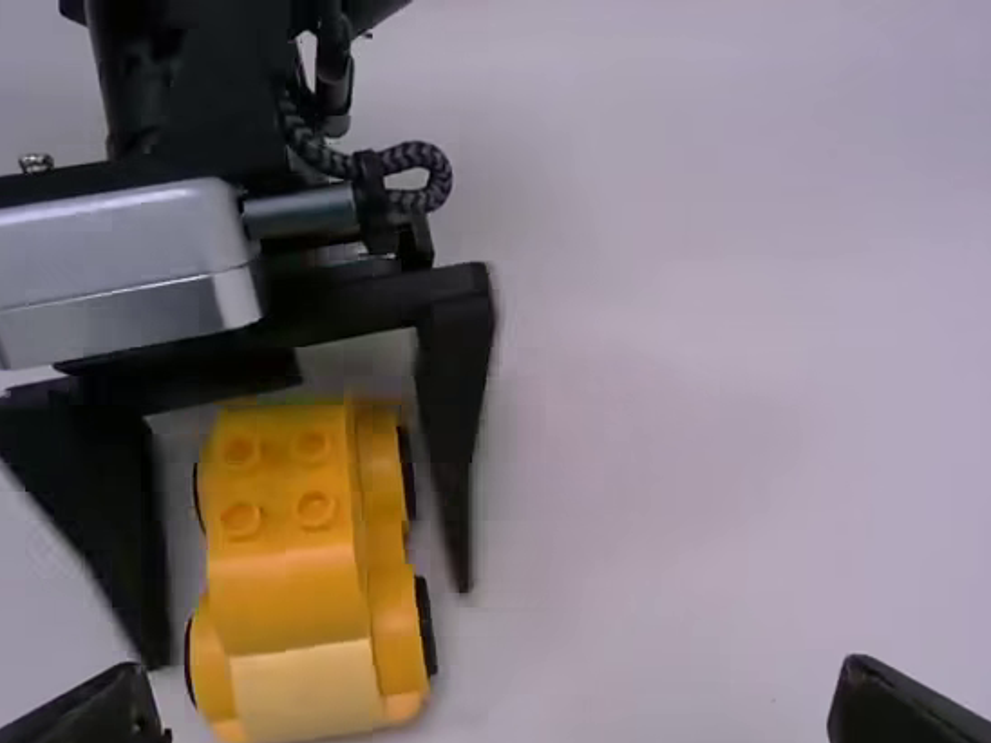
1. Determine if the end effector, advanced 10 cm along its pointing direction, would still be short of the yellow assembly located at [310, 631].
[1] Yes [2] No
[2] No
2. Do you need to move left to be aligned with the yellow assembly?
[1] Yes [2] No
[1] Yes
